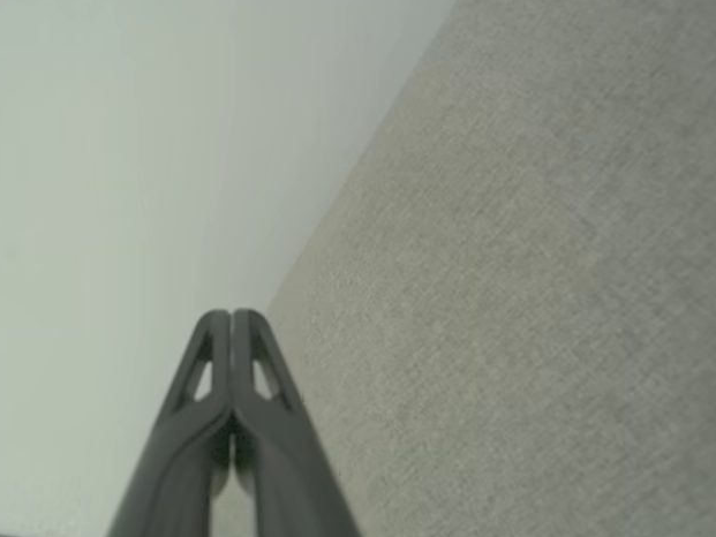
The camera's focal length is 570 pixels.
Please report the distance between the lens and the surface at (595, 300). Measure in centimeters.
About 19.6 centimeters
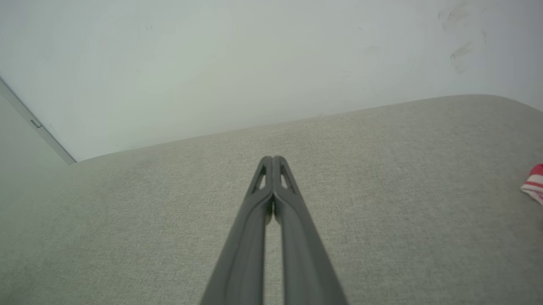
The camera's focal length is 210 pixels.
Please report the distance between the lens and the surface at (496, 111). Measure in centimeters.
About 30.7 centimeters
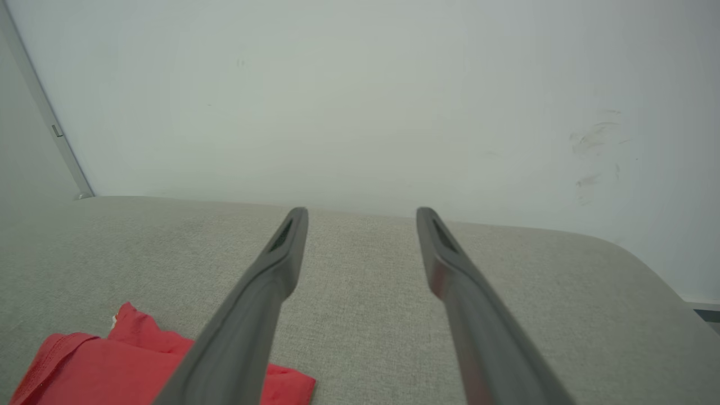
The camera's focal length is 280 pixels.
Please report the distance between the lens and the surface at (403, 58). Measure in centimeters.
About 53.7 centimeters
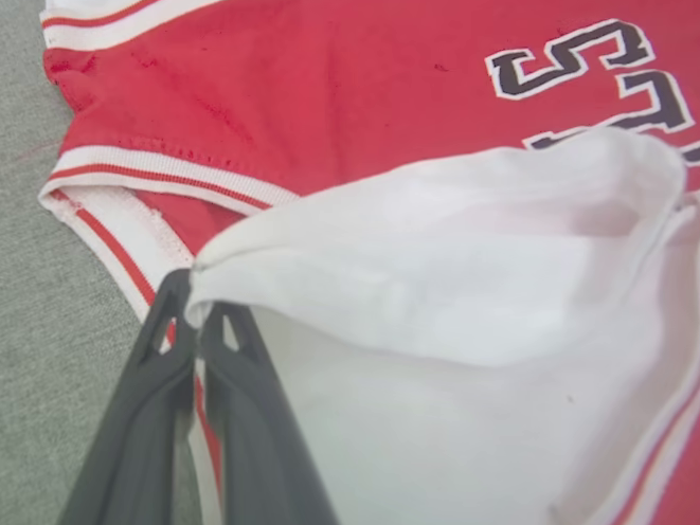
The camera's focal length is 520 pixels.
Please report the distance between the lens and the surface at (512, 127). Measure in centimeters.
About 19.3 centimeters
